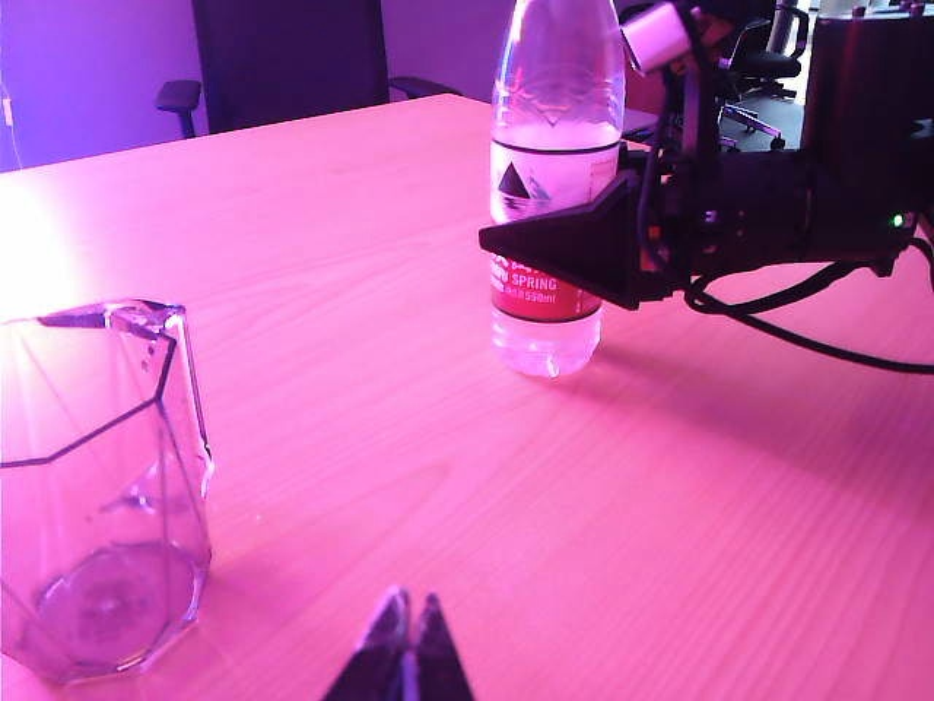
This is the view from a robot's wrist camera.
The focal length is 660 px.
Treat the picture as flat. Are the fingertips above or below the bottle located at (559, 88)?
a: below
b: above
a
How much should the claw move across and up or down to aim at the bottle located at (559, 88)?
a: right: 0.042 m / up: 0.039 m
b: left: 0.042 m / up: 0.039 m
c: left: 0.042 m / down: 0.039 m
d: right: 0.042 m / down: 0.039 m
a
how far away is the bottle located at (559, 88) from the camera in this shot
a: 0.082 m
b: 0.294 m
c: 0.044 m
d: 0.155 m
b
